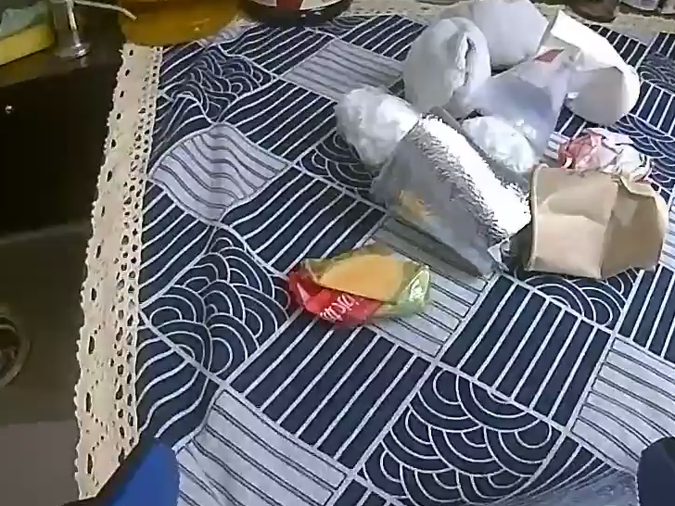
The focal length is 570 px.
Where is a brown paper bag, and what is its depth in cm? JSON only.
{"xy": [596, 225], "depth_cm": 31.0}
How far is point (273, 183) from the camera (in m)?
0.349
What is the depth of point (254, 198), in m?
0.339
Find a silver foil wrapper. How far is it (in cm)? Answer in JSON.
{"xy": [437, 179], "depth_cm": 29.1}
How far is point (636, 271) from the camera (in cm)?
34.1
